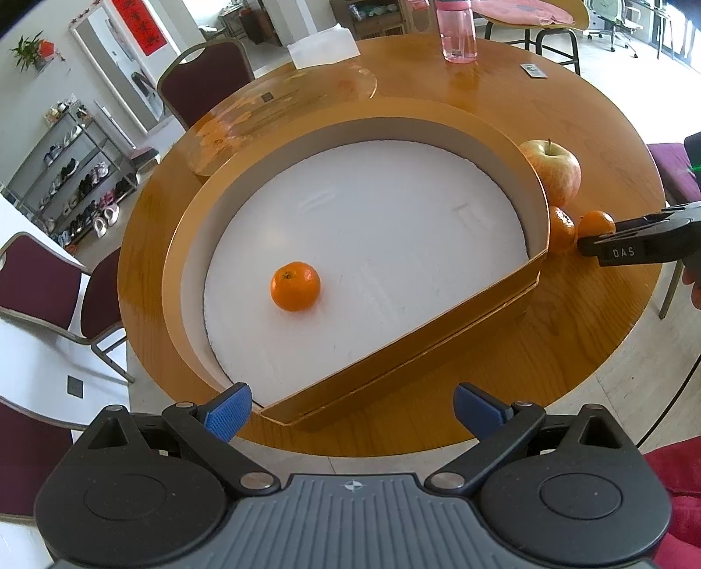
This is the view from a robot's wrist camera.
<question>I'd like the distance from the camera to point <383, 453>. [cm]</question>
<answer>23.3 cm</answer>
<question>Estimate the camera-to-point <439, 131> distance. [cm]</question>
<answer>31.9 cm</answer>
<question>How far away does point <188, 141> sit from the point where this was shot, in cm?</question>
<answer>59.0 cm</answer>
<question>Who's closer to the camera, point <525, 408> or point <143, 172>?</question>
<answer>point <525, 408></answer>
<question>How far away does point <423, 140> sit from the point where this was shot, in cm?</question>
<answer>34.5 cm</answer>
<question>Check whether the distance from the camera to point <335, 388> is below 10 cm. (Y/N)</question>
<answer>N</answer>
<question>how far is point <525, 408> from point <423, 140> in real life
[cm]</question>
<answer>34.5 cm</answer>
